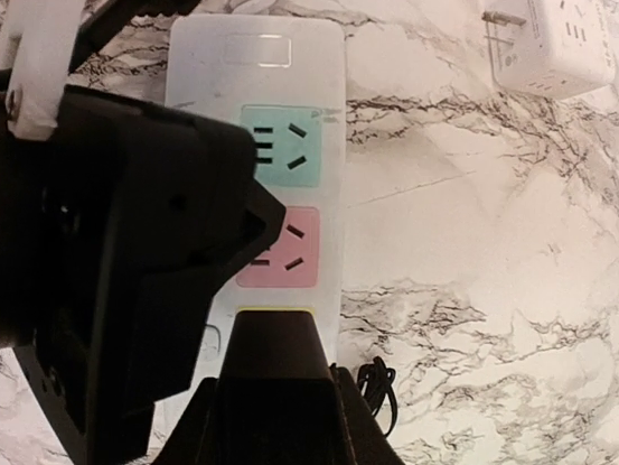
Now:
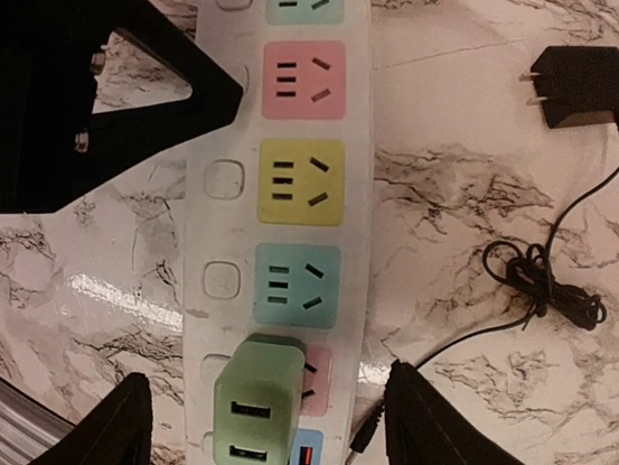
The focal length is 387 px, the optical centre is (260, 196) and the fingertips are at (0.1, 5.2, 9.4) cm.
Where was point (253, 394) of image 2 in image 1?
out of view
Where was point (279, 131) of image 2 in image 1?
[253, 299]
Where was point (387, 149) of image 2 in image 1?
[345, 288]
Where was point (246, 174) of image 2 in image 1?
[222, 339]
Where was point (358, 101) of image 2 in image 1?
[329, 267]
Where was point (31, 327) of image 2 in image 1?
out of view
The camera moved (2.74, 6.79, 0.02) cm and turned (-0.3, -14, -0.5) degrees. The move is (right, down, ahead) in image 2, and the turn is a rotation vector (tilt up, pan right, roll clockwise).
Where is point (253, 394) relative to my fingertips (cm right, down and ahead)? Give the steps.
Match in image 1: out of view, so can't triangulate
Estimated depth ≈ 11.0 cm
Right of the camera ≈ -0.2 cm
Down from the camera ≈ 6.1 cm
Offset = (right, down, depth) - fingertips = (-0.2, 6.1, 11.0) - (0.1, 5.2, 9.4) = (-0.3, 0.9, 1.6) cm
Between the fingers? maybe
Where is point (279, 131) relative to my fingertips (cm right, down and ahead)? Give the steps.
Match in image 1: (253, 299)
Lens distortion: small
Corrected for the turn = (253, 299) rotated by (0.3, 14, 0.5) degrees = (348, 300)
Parallax in y = 300 - 131 = 169 px
Pixels from centre = 300 - 196 = 104 px
Depth = (focal length × move down - pixels from centre × move ahead) / parallax = (387 × 6.79 - 104 × 0.02) / 169 = (2627.73 - 2.08) / 169 = 2625.65 / 169 = 15.5 cm
Right of the camera = (x - centre x) × depth / focal length = (279 - 260) × 15.5 / 387 = 0.8 cm
Down from the camera = (y - centre y) × depth / focal length = (131 - 196) × 15.5 / 387 = -2.6 cm
Offset = (right, down, depth) - fingertips = (0.8, -2.6, 15.5) - (0.1, 5.2, 9.4) = (0.7, -7.8, 6.1) cm
Between the fingers? no
